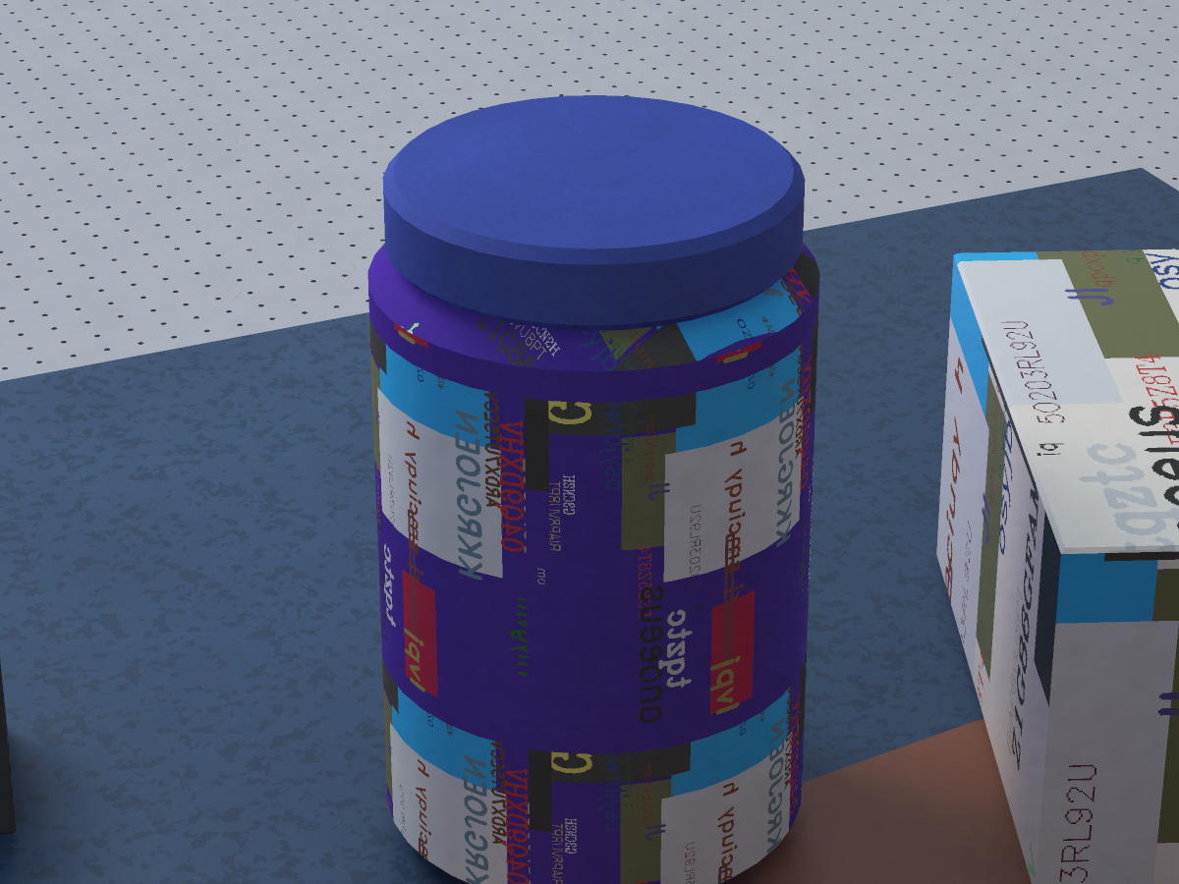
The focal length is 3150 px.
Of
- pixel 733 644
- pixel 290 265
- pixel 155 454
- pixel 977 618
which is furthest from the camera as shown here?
pixel 290 265

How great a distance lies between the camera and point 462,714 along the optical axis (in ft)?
1.852

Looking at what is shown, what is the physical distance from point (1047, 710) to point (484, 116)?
0.148 metres

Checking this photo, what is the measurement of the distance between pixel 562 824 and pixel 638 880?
19mm

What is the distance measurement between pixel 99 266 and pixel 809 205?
0.653 metres

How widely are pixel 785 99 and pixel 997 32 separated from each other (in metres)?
0.304

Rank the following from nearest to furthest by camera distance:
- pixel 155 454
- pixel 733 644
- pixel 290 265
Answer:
pixel 733 644, pixel 155 454, pixel 290 265

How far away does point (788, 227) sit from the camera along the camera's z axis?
1.767 feet

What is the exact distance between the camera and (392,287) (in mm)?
547

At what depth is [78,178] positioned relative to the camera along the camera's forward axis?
9.789 feet

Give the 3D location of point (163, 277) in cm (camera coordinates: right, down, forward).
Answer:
(-37.6, -14.5, 278.2)

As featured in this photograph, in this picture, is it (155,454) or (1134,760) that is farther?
(155,454)

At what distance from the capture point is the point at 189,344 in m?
2.661

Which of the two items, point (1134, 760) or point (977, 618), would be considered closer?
point (1134, 760)

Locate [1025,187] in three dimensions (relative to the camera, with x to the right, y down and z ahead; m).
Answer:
(0.409, -0.240, 2.961)

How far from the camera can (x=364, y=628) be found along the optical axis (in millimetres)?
674

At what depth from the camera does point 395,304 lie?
0.544 meters

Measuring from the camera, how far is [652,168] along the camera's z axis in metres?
0.550

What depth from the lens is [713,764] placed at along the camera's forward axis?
56.7 cm

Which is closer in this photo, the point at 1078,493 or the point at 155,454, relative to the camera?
the point at 1078,493

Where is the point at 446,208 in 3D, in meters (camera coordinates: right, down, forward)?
(-0.024, -0.040, 0.534)

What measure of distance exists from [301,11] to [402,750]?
2.873 metres
